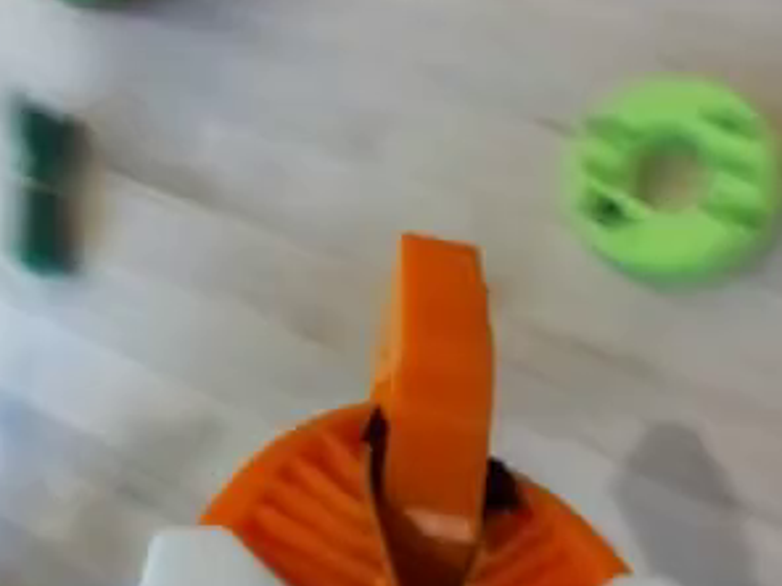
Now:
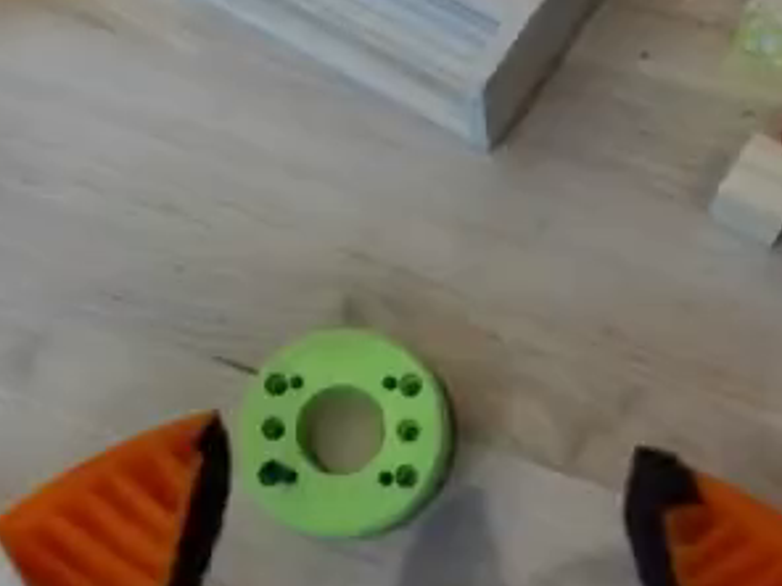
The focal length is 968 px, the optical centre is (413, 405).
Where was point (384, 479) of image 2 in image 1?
[714, 216]
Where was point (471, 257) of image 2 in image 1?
out of view
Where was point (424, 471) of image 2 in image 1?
[758, 213]
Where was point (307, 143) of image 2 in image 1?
out of view
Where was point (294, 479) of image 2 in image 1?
[624, 219]
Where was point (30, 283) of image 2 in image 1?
[375, 71]
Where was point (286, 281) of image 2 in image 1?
[615, 50]
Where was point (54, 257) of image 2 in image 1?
[396, 47]
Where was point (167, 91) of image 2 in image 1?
out of view
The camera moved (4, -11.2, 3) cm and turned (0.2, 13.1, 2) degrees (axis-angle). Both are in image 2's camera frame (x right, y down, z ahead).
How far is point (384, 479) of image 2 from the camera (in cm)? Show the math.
Match in image 1: (714, 216)
Lens distortion: small
Without the rotation = (714, 216) rotated by (-0.2, -13.1, -2) degrees = (477, 221)
Shift in y = 221 − 479 = -258 px
Pixels from centre = 221 − 405 = -184 px
Depth = (focal length × move down − pixels from centre × move ahead) ÷ shift = (968 × (-11.2) − (-184) × 3) ÷ (-258) = (-10841.6 − (-552)) ÷ (-258) = -10289.6 ÷ (-258) = 39.9 cm
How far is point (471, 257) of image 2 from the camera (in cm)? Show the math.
Match in image 1: out of view, so can't triangulate
Depth by eye ≈ 42.6 cm
